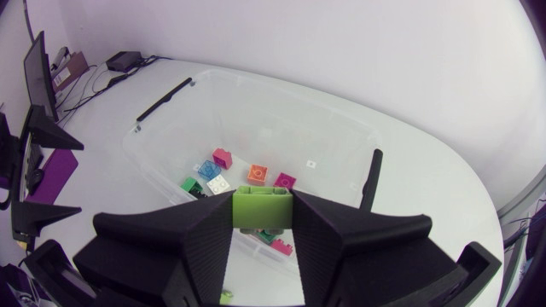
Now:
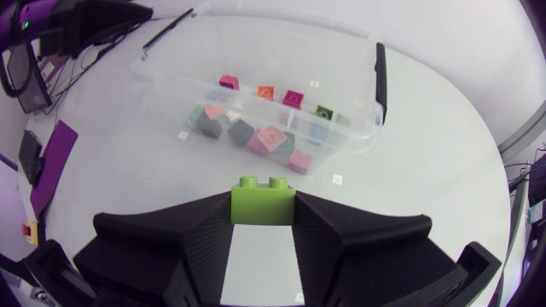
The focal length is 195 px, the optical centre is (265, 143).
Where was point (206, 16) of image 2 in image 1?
[207, 83]
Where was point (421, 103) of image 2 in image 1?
[421, 180]
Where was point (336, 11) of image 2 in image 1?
[346, 75]
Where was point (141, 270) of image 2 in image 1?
on the gripper
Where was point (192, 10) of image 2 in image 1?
[190, 79]
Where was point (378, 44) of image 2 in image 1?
[375, 151]
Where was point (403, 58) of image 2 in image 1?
[410, 127]
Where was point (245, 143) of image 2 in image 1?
hidden
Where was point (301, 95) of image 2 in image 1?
[294, 179]
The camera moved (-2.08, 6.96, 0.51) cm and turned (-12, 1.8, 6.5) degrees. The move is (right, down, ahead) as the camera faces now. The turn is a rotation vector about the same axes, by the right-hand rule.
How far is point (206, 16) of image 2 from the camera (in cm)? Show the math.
Same point in image 1: (207, 83)
Lens distortion: too large to triangulate
Depth by eye ≈ 26.3 cm
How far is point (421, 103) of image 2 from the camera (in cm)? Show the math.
Same point in image 1: (421, 180)
Lens distortion: too large to triangulate
Depth by eye ≈ 36.1 cm
